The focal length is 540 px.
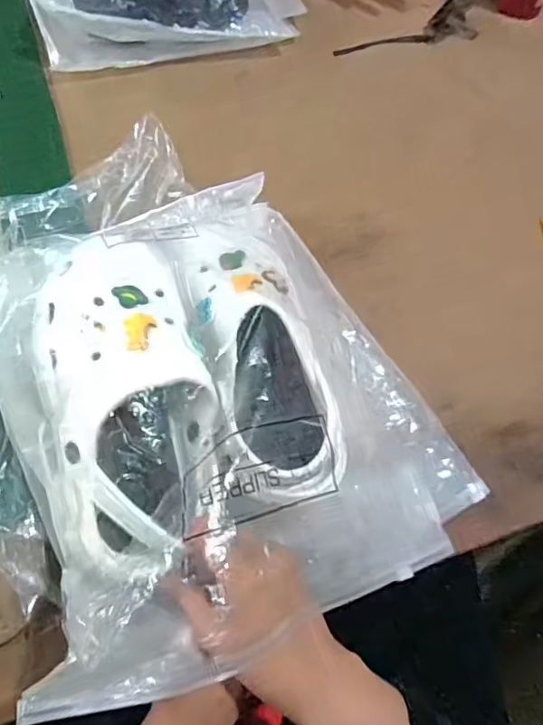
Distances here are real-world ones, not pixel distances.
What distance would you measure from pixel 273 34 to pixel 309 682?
2.228 ft

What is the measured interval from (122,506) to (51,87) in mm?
515

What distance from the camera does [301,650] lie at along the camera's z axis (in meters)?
0.33

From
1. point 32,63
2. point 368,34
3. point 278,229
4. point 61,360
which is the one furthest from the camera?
point 368,34

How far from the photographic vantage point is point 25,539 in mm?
393

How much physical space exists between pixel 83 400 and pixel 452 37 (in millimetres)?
704

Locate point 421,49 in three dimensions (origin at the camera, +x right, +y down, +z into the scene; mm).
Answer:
(201, -426, 727)

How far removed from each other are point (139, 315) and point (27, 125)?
346 mm

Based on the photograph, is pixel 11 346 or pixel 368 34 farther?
pixel 368 34

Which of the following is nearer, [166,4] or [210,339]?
[210,339]

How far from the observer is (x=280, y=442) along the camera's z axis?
34.9cm

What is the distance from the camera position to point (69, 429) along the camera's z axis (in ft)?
1.13

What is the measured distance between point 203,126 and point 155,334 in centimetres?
35.2

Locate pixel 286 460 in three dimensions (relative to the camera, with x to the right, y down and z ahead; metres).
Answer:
(0.008, 0.061, 0.349)

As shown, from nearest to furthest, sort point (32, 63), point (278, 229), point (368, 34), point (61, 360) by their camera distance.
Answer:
point (61, 360) → point (278, 229) → point (32, 63) → point (368, 34)

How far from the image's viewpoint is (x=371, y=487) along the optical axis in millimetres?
421

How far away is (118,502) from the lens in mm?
337

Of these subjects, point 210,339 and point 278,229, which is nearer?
point 210,339

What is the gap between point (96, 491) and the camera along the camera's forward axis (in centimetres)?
33.7

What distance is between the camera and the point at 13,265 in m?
0.39

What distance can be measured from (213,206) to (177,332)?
0.657ft

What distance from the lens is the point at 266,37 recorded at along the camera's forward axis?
65.0 cm

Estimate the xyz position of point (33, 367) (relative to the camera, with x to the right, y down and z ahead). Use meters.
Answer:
(-0.171, 0.004, 0.372)
